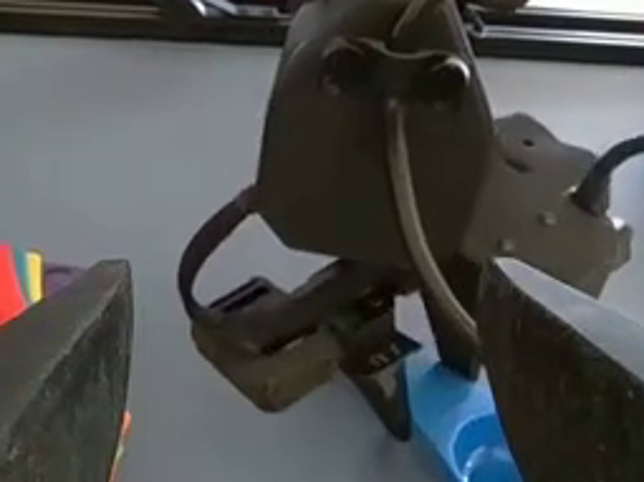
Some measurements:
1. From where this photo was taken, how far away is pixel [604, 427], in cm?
~8 cm
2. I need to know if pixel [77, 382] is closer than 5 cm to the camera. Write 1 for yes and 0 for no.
0
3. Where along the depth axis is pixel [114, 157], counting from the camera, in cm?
~54 cm
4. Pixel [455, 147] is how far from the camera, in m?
~0.21 m
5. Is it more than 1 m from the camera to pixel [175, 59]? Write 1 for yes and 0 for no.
0
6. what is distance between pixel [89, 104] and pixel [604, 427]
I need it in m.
~0.56 m
